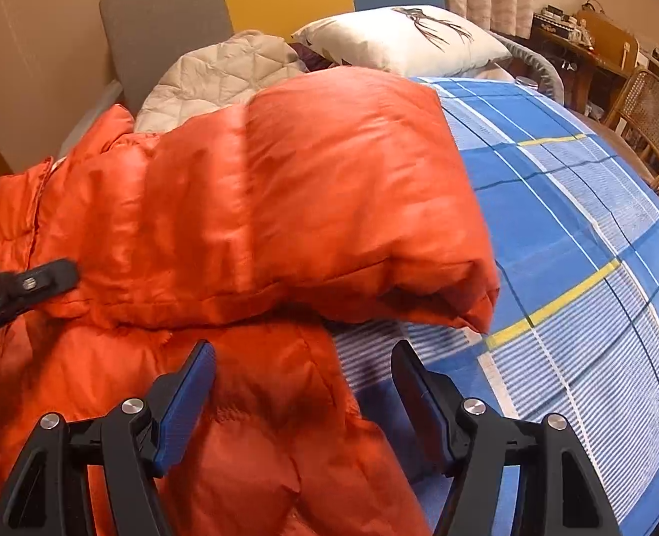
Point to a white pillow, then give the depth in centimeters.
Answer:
(404, 38), 48.8 centimeters

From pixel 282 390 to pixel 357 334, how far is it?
0.053 metres

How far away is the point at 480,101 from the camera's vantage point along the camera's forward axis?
1.000 feet

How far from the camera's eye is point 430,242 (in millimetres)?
94

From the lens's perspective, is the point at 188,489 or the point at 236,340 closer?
the point at 188,489

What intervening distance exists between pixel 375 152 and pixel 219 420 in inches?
4.51

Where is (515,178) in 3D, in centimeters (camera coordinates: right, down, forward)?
(15.8, -7.4, 21.8)

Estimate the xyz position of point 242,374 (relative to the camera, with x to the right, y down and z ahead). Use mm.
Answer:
(-33, 41, 109)

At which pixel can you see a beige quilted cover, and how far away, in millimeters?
[219,73], 570 millimeters

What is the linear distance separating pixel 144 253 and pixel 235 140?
67mm

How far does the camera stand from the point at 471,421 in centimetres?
6.9

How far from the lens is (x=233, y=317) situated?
12.2 cm

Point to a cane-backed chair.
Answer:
(658, 118)

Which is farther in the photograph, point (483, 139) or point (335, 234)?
point (483, 139)

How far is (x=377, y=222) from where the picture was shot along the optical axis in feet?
0.322

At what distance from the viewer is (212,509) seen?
0.240 feet

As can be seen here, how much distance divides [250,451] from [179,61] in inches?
30.07

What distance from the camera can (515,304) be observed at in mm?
152

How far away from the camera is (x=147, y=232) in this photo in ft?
0.410
